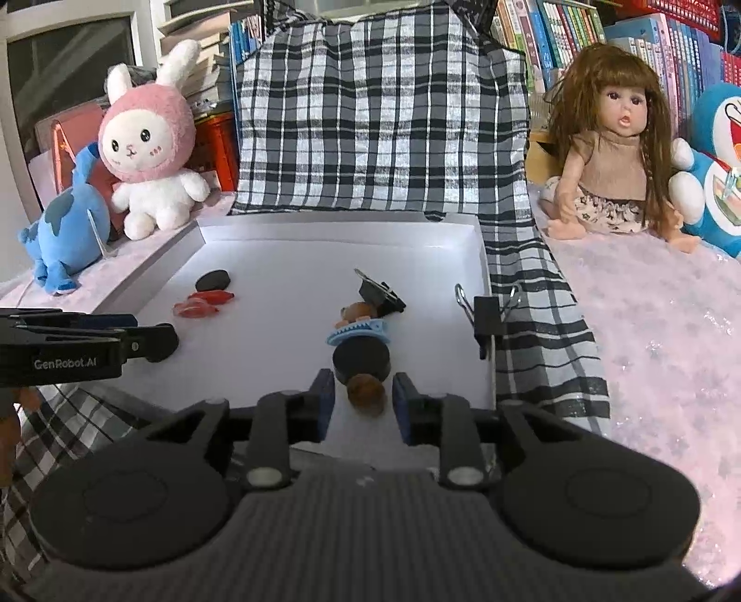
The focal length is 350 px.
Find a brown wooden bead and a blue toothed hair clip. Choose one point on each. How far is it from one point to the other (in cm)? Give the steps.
Brown wooden bead: pixel (366, 393), depth ≈ 17.1 cm
Blue toothed hair clip: pixel (356, 329), depth ≈ 20.6 cm
Gap in the image plane ≈ 3.0 cm
Depth gap = 20.6 - 17.1 = 3.5 cm
Total distance = √(gap in the image plane² + depth gap²) = √(3.0² + 3.5²) = 4.6 cm
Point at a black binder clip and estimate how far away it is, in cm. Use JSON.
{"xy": [380, 292], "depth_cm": 23.6}
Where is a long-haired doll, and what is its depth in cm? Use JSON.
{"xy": [611, 153], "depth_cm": 29.1}
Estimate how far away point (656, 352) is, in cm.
17.9
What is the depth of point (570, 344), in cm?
18.9
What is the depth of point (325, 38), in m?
0.375
